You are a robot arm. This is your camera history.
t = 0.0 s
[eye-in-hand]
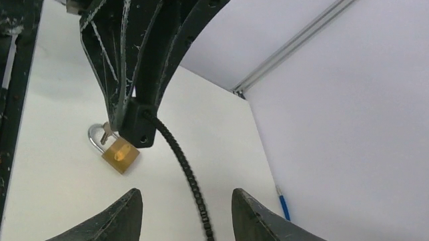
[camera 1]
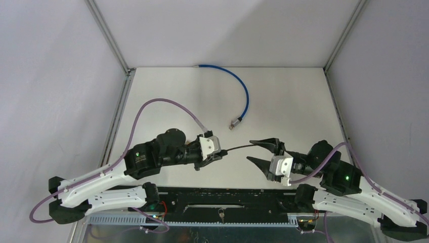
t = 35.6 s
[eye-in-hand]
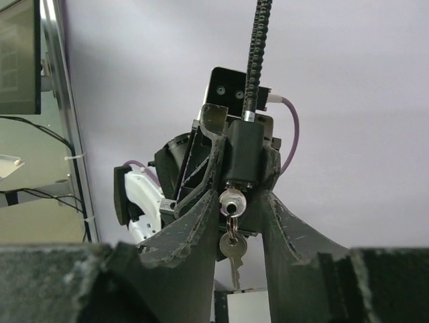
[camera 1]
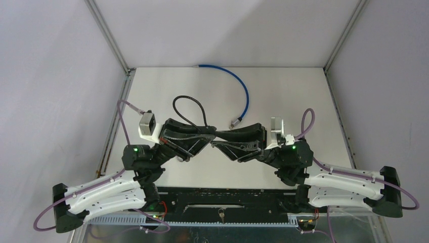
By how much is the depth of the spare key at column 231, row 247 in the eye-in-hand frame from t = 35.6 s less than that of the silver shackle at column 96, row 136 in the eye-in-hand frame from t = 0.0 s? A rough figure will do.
0.38 metres
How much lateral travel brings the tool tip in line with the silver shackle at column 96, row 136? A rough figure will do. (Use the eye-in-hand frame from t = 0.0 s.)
0.17 metres left
